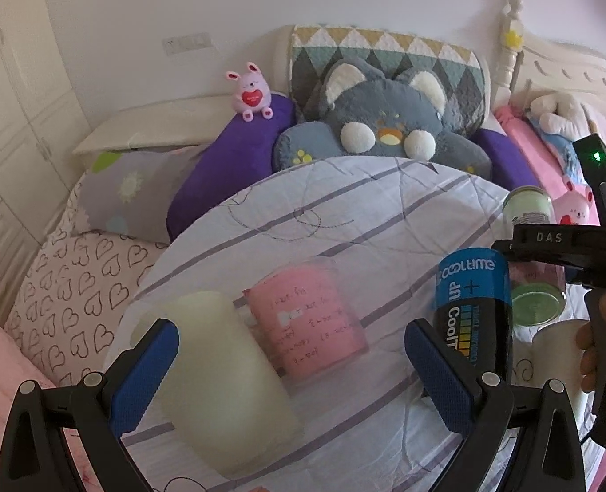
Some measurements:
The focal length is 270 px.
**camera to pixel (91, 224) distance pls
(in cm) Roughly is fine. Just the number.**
83

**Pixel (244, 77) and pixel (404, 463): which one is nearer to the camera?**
pixel (404, 463)

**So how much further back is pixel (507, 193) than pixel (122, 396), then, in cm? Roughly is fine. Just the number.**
23

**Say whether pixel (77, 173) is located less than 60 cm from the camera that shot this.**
no

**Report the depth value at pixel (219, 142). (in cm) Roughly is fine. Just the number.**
62

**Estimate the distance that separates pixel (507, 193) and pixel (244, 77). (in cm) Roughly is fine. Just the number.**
67

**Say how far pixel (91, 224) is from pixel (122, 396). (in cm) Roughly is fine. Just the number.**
109

